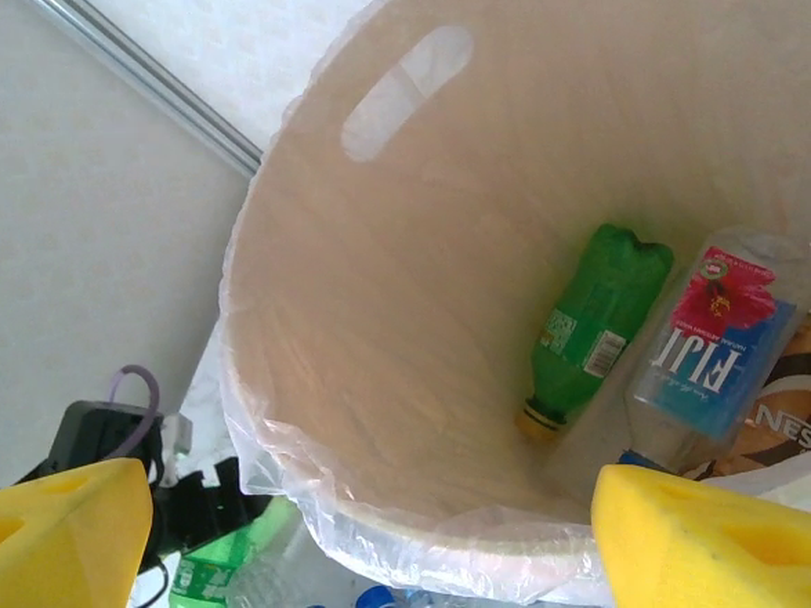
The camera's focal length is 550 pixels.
Q: How far is the bin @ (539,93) from the end of the gripper fingers? Reply in plain English.
A: The gap is 10.7 in.
Q: how far is the blue-capped bottle @ (738,310) off the gripper centerline, left or right? Reply in plain English.
A: Just about 7.4 in right.
Q: sideways move needed to align with the green bottle @ (600,311)? Reply in plain English.
A: 6.0 in right or so.
Q: What is the depth gap between the gripper fingertips and the green bottle @ (600,311), along the approach direction only? Reply in plain English.
A: Around 9.9 in to go.
